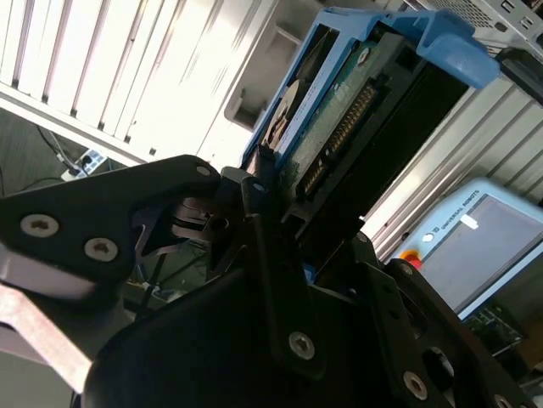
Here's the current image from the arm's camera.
Let me know the depth of point (108, 106). Give it in m. Return JSON. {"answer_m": 0.479}
Figure out whether point (411, 261) or point (212, 366) is nearer the camera. Return JSON. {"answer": "point (212, 366)"}
Checking: how far is point (36, 303) from point (462, 349) in m? Return JSON. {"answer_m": 0.105}
how far apart point (212, 366) and point (411, 261)
Give it in m. Return JSON. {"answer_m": 0.554}
Let me know the depth of point (36, 303). Give it in m. Return JSON. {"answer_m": 0.062}
distance point (108, 106) and point (301, 291)
Give it in m. Return JSON. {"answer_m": 0.493}
Estimate the distance from the camera to point (289, 372). Give it in m. Return JSON. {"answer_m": 0.060}
From where this photo was taken, how far away is point (462, 349) in m? Return JSON. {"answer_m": 0.093}
